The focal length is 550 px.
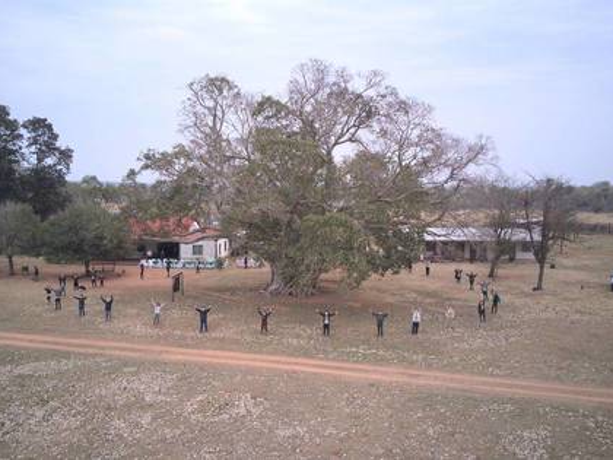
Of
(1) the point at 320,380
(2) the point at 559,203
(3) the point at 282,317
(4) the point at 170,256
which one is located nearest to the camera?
(1) the point at 320,380

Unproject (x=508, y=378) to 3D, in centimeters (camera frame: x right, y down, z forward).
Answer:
(576, 425, 1575)

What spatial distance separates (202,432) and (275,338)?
8361mm

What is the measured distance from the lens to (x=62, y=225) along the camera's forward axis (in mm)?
36188

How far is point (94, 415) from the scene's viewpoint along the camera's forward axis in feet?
42.6

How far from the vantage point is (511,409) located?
1338 cm

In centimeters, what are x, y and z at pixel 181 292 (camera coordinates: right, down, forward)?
(-688, 346, 3000)

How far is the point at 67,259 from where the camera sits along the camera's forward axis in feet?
118

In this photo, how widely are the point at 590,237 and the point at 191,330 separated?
68.0 m

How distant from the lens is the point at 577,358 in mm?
17754

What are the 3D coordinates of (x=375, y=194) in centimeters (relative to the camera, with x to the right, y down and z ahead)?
(339, -172, 2688)

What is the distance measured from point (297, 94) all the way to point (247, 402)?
60.0ft

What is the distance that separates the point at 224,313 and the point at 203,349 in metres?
6.12

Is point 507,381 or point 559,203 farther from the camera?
point 559,203

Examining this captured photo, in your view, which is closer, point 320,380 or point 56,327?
point 320,380

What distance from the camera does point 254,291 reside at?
30.4 meters

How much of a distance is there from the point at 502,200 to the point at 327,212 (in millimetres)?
22112

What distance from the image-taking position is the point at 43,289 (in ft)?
102

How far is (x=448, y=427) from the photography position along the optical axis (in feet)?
40.7

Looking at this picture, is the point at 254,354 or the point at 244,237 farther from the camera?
the point at 244,237

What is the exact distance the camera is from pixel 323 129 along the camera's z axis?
28118 mm

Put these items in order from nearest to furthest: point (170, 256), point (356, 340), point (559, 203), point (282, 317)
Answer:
point (356, 340), point (282, 317), point (559, 203), point (170, 256)

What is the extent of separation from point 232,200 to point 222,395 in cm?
1403
